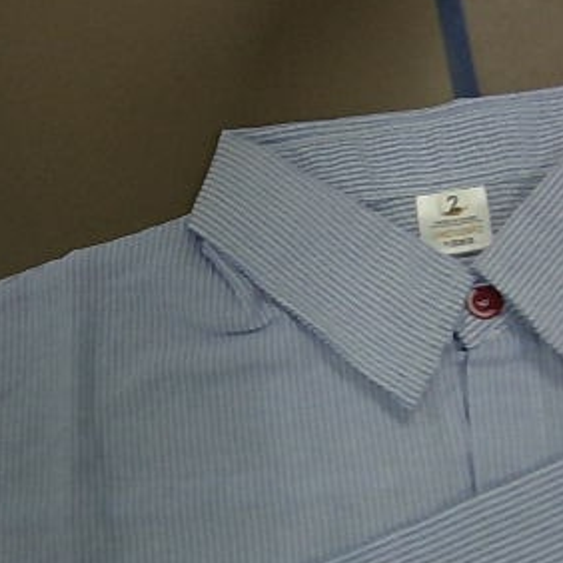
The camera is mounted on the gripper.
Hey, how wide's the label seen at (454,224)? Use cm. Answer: About 2.5 cm.
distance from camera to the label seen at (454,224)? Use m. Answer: Around 0.337 m.
